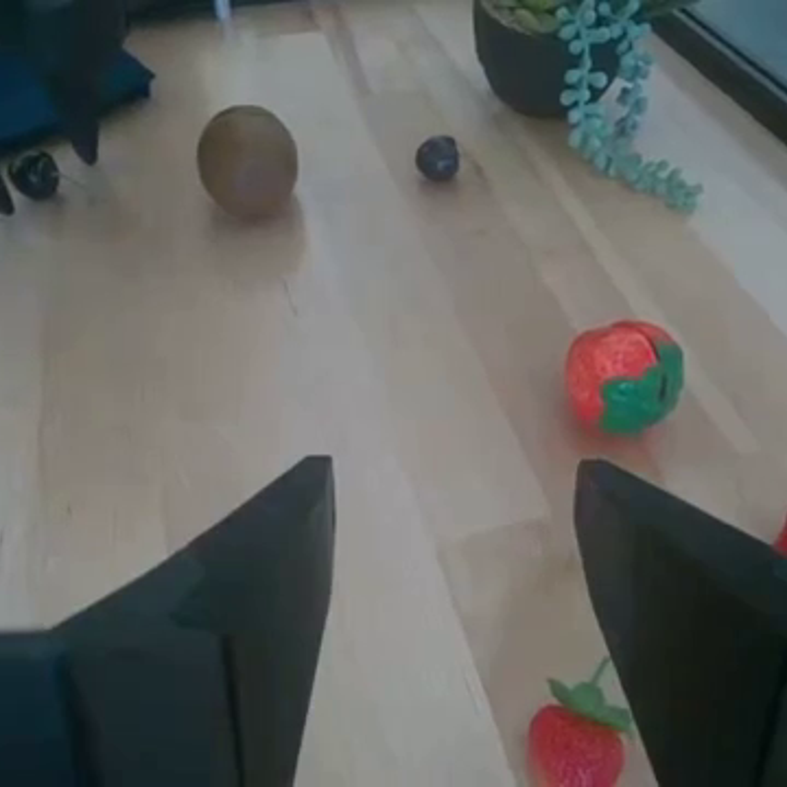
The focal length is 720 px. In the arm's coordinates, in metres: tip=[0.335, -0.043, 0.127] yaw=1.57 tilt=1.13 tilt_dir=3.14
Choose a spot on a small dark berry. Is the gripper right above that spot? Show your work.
Small dark berry: pixel (436, 160)
Going straight down, the gripper lands at: (421, 781)
Error right in the image ≈ 0.018 m
Error up in the image ≈ 0.301 m
Image right, in the arm's axes = (cos(yaw), sin(yaw)) = (cos(1.57), sin(1.57)) = (0.001, 1.000)
Image up, in the arm's axes = (-sin(yaw), cos(yaw)) = (-1.000, 0.001)
Move = error right × image right + error up × image up = 0.018 × (0.001, 1.000) + 0.301 × (-1.000, 0.001) = (-0.301, 0.018) m
New position = tip + move = (0.335, -0.043) + (-0.301, 0.018) = (0.034, -0.025) m
Distance to move = √((-0.301)² + 0.018²) = 0.302 m
Lined up (within 0.02 m)? 0.302 ≥ 0.02, so no
